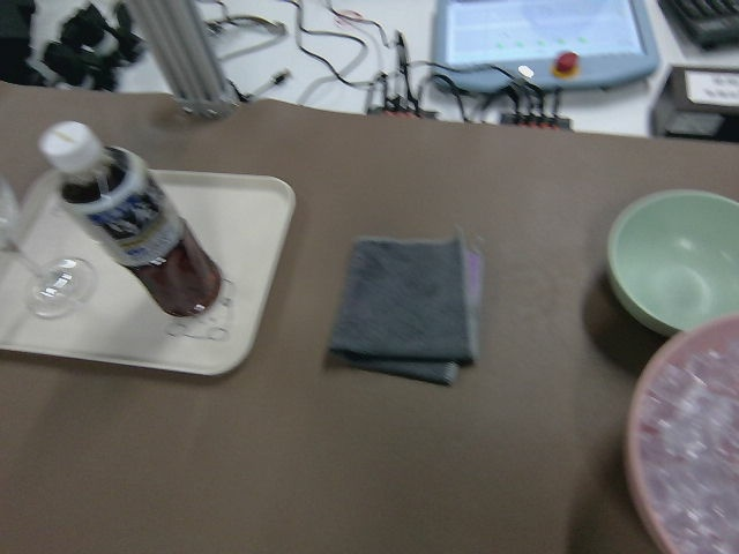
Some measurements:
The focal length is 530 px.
Estimate depth: the point at (516,28). (in cm)
83.1
What's the z-distance of the point at (25,313) from the camera? (in cm)
54.9
Estimate the true distance between the point at (313,419) and the point at (267,42). (in cm)
73.4
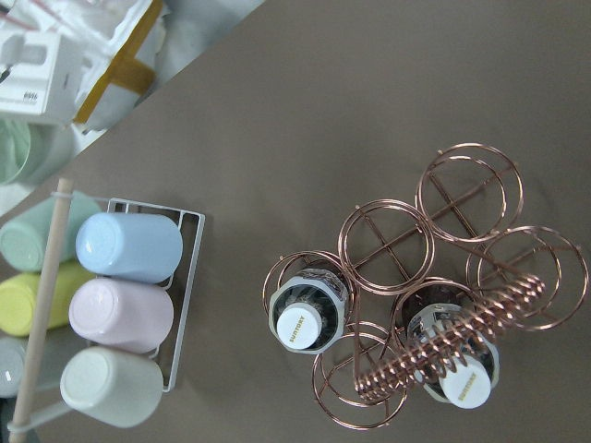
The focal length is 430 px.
Estimate depth: the point at (182,91). (in cm)
55.4
What's the z-distance of the point at (138,315) from the camera? (in cm)
41.1
Estimate the true distance between the point at (138,315) and the point at (416,313). (in cm)
26.9
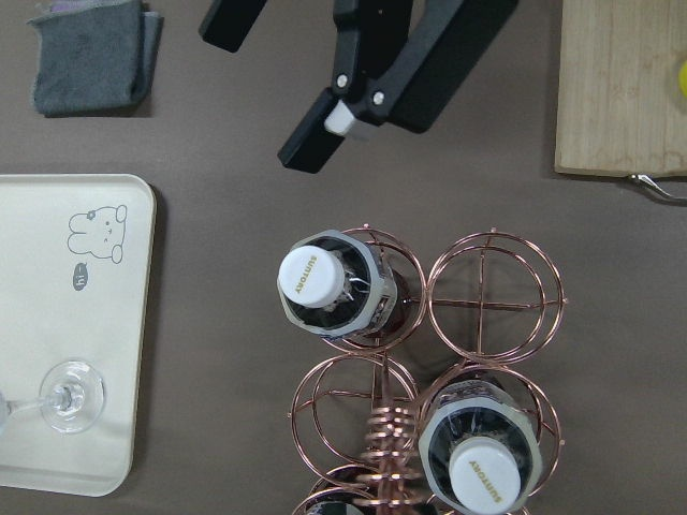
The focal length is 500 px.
Estimate depth: the point at (199,367). (in cm)
46.9
What's the z-distance of the point at (66,352) from the camera? (in cm)
49.0
Estimate the true distance between the point at (276,44) and the point at (360,96). (in cm)
36.2
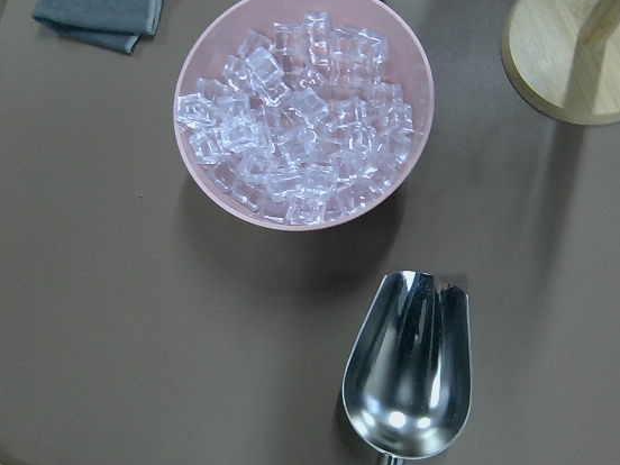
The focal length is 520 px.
Estimate depth: the point at (73,348). (in cm)
48.3
What's the z-distance of the point at (318,188) from the camera? (in cm)
41.1
Estimate the true distance between the point at (561,38) and the point at (318,188). (in cm)
26.1
